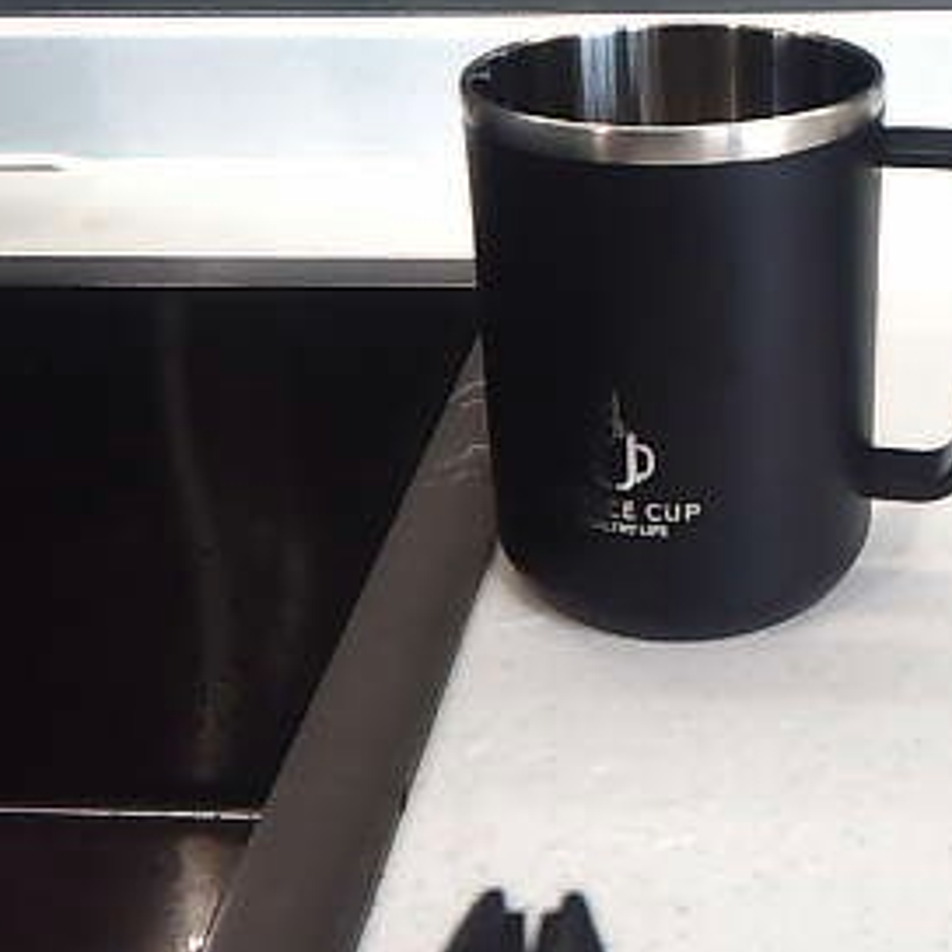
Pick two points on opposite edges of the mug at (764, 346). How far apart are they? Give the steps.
Actual span ≈ 12.2 cm
Edges: (741, 27), (785, 613)
Span in pixels = √((785 − 741)² + (613 − 27)²) = 588 px
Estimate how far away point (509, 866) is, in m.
0.266
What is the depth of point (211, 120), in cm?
61.7
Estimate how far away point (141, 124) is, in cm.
62.0
